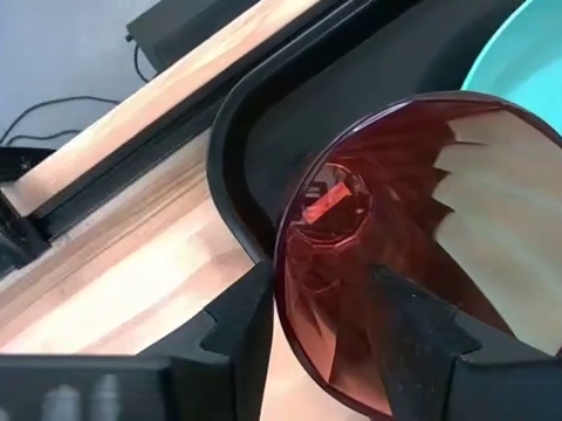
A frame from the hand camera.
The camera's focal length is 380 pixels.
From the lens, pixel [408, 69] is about 0.245 metres away.
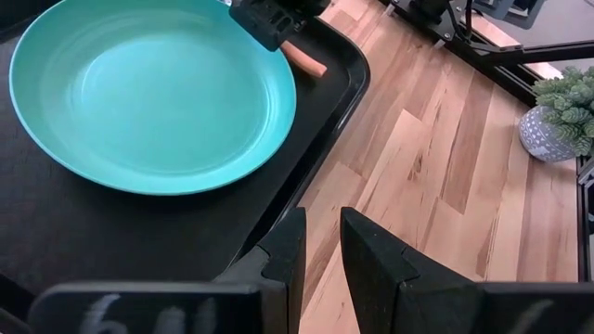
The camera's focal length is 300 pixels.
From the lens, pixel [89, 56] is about 0.304 metres away.
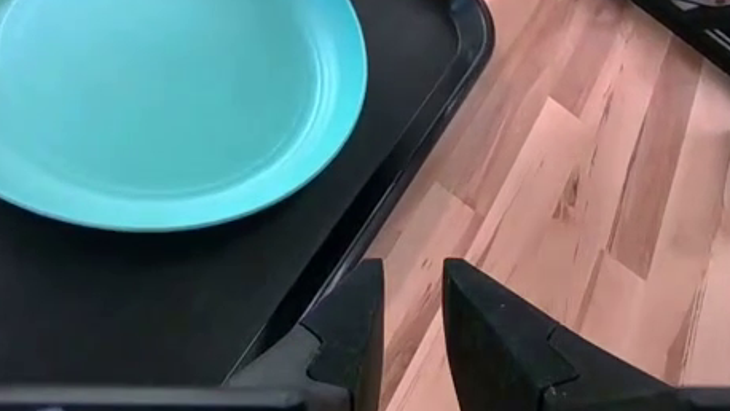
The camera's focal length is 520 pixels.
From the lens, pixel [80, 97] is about 0.293 metres away.
